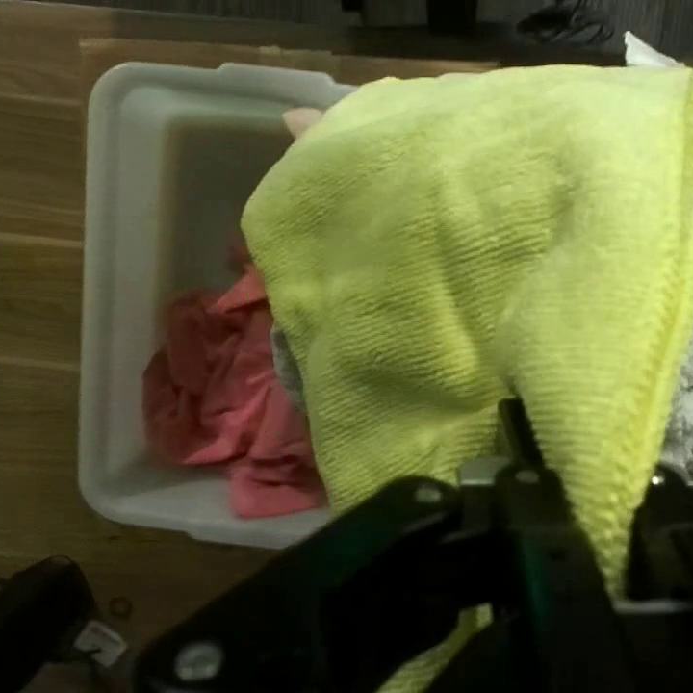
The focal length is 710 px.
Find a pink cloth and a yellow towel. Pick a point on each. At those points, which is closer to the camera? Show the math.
Pink cloth: pixel (223, 420), depth: about 62.6 cm
Yellow towel: pixel (476, 224), depth: about 15.2 cm
Comparison: 15.2 < 62.6
Closer: yellow towel
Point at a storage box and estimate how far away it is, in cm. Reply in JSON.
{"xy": [185, 133], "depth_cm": 59.1}
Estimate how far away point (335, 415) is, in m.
0.169
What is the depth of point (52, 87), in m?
0.853
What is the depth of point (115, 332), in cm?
56.8
